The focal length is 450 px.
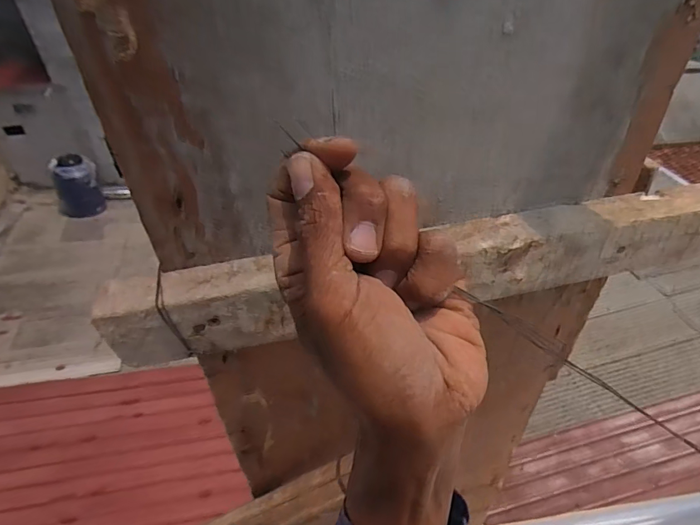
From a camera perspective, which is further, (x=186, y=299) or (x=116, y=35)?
(x=186, y=299)

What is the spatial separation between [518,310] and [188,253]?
0.326 metres

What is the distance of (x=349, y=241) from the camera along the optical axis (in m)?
0.187

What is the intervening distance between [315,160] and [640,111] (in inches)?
11.47

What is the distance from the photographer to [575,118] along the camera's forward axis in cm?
33.3

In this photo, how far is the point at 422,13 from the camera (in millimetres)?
267

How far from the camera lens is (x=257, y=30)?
25.7 centimetres

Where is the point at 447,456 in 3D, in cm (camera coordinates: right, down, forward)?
(4.8, 9.5, 21.2)

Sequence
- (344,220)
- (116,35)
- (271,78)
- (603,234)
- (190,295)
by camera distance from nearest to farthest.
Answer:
1. (344,220)
2. (116,35)
3. (271,78)
4. (190,295)
5. (603,234)

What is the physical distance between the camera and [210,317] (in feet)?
1.054

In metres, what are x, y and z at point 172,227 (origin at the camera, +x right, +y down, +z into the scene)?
(-0.122, -0.023, 0.312)

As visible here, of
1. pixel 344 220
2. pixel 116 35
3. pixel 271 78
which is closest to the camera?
pixel 344 220

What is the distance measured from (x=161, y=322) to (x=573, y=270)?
1.084 ft

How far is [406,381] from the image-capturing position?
0.171 meters

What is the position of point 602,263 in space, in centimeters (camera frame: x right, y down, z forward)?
(22.0, 0.1, 38.1)

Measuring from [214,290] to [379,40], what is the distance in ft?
0.632

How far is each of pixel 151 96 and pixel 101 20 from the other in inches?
1.60

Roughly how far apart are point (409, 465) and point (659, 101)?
12.92 inches

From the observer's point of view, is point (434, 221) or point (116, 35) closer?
point (116, 35)

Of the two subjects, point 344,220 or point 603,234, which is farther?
point 603,234

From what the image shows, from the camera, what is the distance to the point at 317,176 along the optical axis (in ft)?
0.612

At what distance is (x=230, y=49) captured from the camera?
0.854 feet

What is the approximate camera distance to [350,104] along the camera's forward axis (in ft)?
0.947
